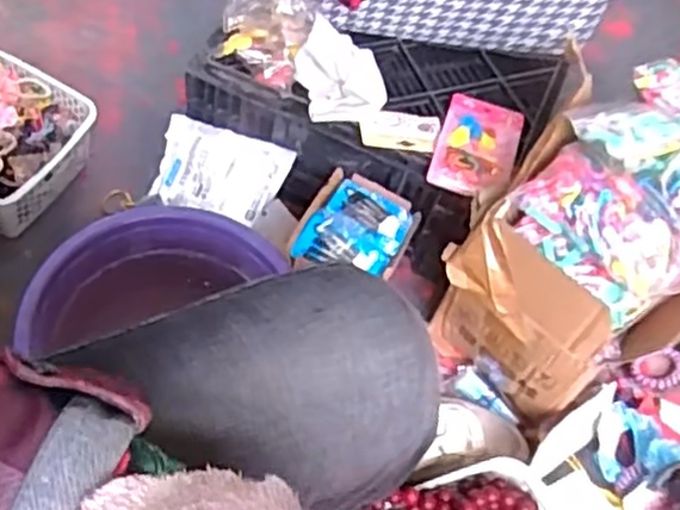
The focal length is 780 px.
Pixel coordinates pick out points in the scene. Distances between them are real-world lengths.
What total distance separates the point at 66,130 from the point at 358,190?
0.373 meters

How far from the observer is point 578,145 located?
749 mm

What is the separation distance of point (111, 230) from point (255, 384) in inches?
20.22

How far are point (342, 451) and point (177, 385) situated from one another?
0.088 meters

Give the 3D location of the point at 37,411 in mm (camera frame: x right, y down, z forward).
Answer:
(-121, 63, 307)

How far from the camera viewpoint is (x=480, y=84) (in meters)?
0.915

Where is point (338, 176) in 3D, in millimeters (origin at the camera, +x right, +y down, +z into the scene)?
(-5, -91, 906)

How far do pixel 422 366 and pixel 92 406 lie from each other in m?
0.178

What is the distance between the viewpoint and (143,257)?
2.864 feet

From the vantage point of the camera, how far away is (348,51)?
846 millimetres

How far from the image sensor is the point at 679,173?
693 millimetres

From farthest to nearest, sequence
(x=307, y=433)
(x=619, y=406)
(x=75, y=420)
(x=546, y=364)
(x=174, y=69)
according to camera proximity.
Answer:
1. (x=174, y=69)
2. (x=619, y=406)
3. (x=546, y=364)
4. (x=307, y=433)
5. (x=75, y=420)

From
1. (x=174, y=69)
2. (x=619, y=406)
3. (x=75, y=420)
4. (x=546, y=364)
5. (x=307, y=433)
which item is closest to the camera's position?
(x=75, y=420)

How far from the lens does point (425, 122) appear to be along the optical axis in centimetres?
87.8

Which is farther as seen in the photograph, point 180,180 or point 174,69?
point 174,69

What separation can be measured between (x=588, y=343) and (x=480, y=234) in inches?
5.03

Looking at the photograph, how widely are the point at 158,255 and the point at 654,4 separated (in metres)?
0.914

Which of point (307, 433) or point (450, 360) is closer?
point (307, 433)

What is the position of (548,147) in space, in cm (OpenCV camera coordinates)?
(18.6, -10.2, 75.1)

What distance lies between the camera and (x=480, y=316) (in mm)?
809

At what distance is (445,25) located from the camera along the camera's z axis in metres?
0.905

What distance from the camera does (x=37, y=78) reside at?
3.127 ft

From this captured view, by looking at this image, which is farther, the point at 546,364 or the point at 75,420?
the point at 546,364
